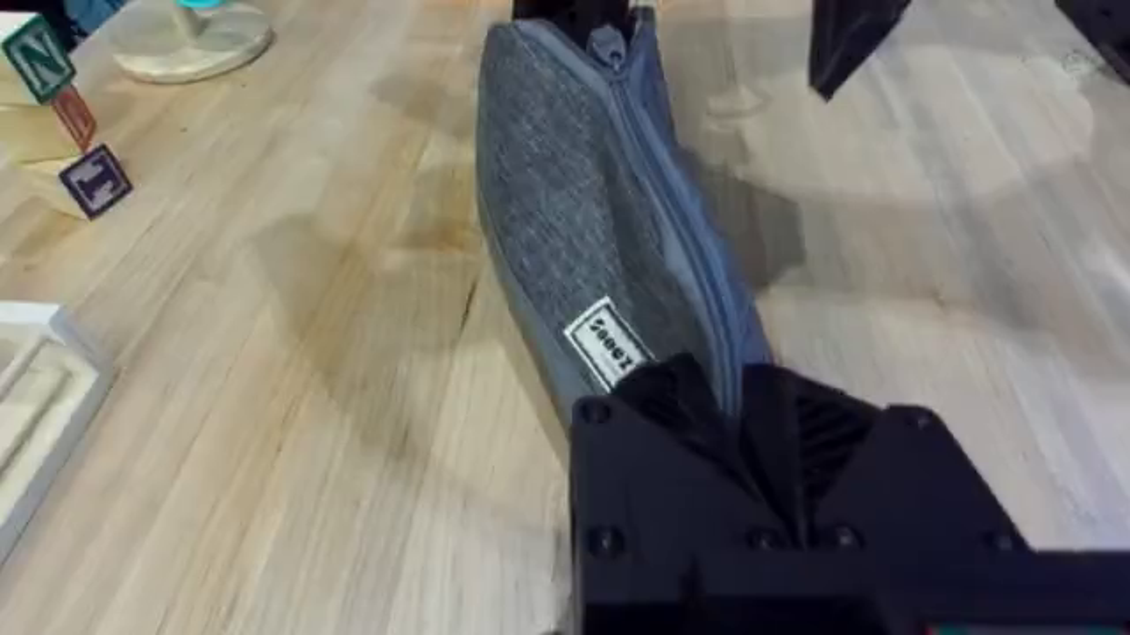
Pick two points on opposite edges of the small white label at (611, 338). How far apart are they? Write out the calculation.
Actual size ≈ 2.0 cm
Edge pixels: (583, 360), (628, 326)
Apparent size = √((628 − 583)² + (360 − 326)²) = 56 px
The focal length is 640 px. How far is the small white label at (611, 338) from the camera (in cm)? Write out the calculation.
Depth = focal length × actual size / apparent size = 640 × 2.0 / 56 = 22.9 cm
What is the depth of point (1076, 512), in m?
0.224
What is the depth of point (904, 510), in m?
0.113
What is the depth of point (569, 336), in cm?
23.1
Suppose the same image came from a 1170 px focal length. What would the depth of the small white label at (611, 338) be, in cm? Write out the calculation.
Depth = focal length × actual size / apparent size = 1170 × 2.0 / 56 = 41.8 cm
